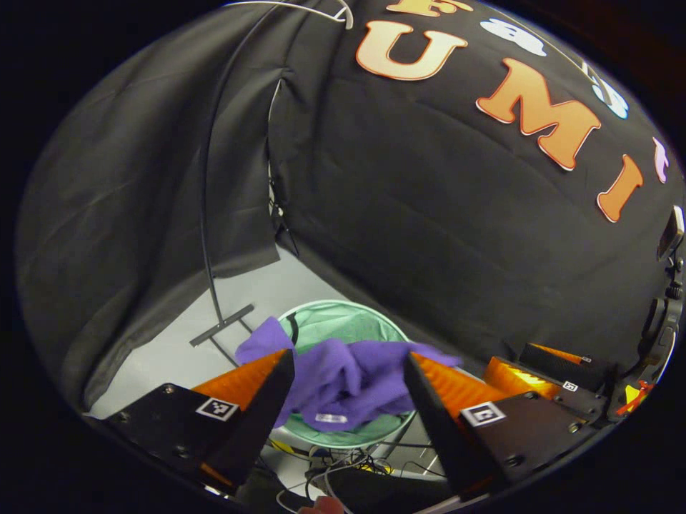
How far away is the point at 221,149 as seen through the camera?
61.2 centimetres

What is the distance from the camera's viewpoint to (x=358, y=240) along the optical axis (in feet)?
2.893

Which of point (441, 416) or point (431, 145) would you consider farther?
point (431, 145)

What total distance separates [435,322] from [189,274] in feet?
3.447

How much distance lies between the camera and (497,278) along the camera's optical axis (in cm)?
66.7

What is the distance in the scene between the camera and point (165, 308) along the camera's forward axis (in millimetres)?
652

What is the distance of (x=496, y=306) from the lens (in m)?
0.721

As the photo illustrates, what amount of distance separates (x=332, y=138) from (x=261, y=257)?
0.623 m

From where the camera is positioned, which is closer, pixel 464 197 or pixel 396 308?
pixel 464 197

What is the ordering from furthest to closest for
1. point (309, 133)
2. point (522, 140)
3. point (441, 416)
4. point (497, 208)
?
point (309, 133) > point (497, 208) > point (522, 140) > point (441, 416)

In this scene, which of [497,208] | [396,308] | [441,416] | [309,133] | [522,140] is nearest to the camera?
[441,416]

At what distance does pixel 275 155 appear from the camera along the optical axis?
0.797 m

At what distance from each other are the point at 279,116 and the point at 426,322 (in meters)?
1.156

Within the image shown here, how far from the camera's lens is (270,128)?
71.4cm

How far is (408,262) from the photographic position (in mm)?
825

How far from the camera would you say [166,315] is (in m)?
0.654

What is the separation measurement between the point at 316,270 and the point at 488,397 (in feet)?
3.210

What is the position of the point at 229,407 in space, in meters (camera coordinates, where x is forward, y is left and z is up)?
(0.067, 0.050, -0.071)

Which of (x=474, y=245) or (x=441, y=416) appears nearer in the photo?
(x=441, y=416)

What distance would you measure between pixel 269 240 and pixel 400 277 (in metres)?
0.588

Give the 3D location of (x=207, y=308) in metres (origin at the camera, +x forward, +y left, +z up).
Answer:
(0.739, 0.517, -0.219)

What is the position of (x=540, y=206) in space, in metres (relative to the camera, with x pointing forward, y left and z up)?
(0.472, -0.582, 0.175)

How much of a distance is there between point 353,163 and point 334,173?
8.7 centimetres
